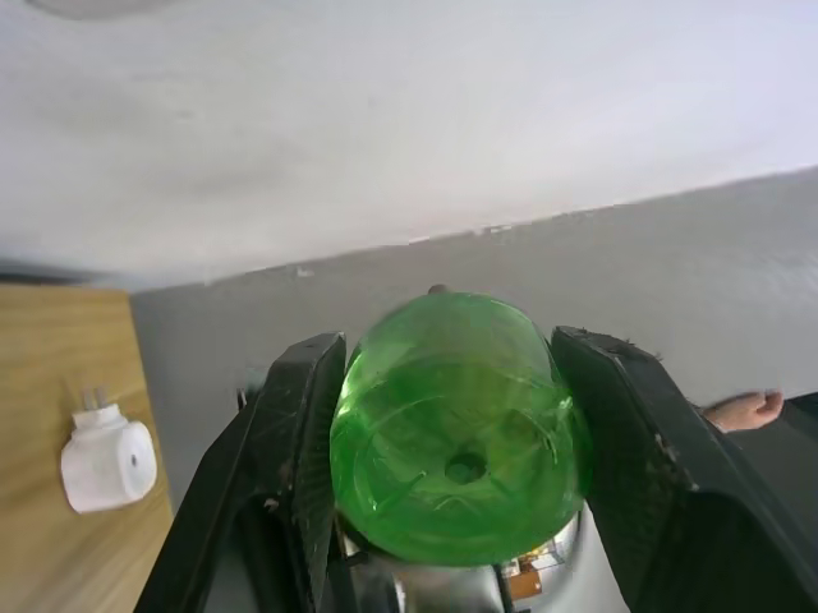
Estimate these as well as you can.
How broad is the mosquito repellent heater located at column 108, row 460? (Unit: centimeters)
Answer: 6.4 cm.
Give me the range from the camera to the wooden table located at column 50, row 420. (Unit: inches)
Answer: 13.5 in.
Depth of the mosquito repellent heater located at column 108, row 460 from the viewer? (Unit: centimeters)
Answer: 34.9 cm.
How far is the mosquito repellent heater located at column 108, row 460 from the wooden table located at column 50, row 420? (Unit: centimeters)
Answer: 4.7 cm.
